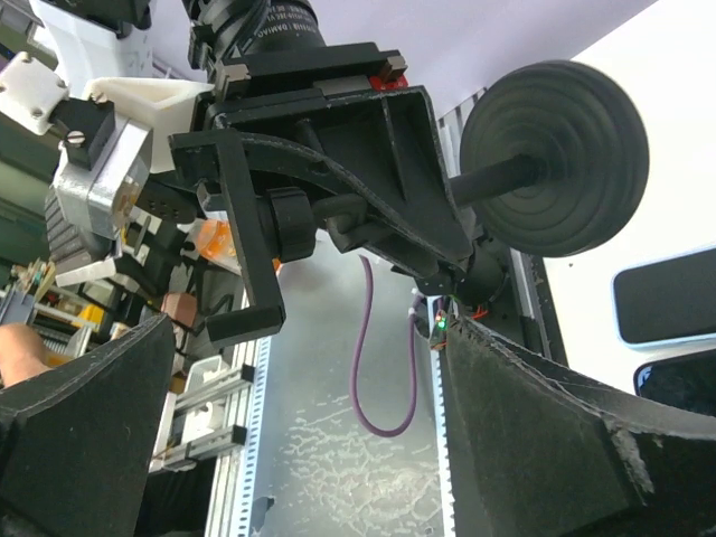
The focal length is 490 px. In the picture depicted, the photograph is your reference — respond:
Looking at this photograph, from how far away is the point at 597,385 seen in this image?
3.77 inches

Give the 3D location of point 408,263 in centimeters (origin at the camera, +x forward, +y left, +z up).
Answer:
(24.1, -2.4, 0.2)

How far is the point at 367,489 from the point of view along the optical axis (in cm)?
55.3

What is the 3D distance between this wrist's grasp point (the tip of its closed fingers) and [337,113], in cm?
10.0

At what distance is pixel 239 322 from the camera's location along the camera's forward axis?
14.2 cm

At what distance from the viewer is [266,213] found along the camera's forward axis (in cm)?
17.4

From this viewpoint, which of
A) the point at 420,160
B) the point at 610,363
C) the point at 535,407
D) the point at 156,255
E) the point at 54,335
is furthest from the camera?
the point at 54,335

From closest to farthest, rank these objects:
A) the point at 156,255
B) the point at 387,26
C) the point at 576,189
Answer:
the point at 576,189 < the point at 387,26 < the point at 156,255

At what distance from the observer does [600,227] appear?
0.862ft

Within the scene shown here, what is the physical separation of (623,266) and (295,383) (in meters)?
0.47

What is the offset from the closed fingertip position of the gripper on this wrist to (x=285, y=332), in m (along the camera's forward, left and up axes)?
(0.669, 0.109, -0.092)

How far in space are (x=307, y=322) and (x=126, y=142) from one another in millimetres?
623

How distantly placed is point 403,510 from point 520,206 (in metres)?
0.36

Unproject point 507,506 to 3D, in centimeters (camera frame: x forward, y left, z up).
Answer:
(10.6, -3.2, -5.1)

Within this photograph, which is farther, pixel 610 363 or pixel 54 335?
pixel 54 335

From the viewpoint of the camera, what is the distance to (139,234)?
2950mm

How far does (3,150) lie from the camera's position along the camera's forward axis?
4.32m

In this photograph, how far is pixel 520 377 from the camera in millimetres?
99

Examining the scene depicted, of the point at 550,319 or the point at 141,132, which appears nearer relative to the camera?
the point at 141,132

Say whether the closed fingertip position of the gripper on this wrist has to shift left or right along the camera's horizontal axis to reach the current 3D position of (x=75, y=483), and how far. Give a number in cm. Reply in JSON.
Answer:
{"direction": "left", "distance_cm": 3.6}

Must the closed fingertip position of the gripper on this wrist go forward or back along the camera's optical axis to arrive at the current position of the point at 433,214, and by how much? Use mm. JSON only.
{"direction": "forward", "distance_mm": 74}

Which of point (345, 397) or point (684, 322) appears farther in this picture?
point (345, 397)

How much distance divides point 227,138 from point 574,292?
40.4 centimetres

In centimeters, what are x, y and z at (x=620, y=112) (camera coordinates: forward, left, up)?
(24.2, -12.4, 7.4)

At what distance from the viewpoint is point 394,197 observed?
0.708ft

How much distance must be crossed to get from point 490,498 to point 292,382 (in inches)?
25.71

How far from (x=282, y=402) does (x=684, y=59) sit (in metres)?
0.65
